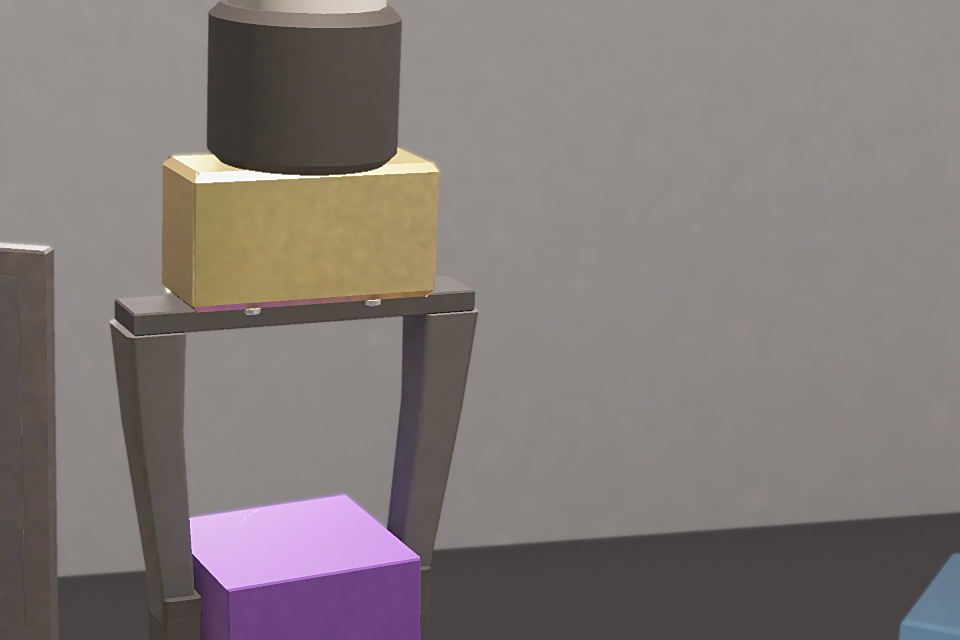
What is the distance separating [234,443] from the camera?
13.897 feet

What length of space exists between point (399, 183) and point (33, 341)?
0.652 ft

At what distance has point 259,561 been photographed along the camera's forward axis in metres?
0.61

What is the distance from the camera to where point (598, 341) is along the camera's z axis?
4.40 metres

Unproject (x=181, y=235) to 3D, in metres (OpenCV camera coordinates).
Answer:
(-0.077, -0.022, 0.590)

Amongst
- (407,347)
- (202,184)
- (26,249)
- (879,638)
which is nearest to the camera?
(202,184)

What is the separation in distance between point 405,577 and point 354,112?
128mm

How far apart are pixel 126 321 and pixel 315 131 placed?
70mm

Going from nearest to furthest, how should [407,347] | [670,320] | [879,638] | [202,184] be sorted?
[202,184], [407,347], [879,638], [670,320]

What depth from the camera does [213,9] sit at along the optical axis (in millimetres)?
588

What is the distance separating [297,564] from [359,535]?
0.088 feet

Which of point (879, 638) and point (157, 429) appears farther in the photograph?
point (879, 638)

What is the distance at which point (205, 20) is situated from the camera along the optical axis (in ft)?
13.19

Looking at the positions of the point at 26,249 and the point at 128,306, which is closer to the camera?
the point at 128,306

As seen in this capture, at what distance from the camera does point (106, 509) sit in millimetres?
4197

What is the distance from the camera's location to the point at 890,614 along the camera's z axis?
4.17m

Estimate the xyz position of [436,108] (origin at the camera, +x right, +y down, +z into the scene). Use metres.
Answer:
(-0.079, -0.386, 4.185)

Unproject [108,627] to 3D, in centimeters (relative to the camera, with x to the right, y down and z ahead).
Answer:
(-64.4, 53.3, 397.8)

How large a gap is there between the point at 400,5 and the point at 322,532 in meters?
3.54

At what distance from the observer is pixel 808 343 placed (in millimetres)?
4530

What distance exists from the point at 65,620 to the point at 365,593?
3.49m

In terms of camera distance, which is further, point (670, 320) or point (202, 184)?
point (670, 320)

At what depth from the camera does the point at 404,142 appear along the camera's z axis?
4.18 metres
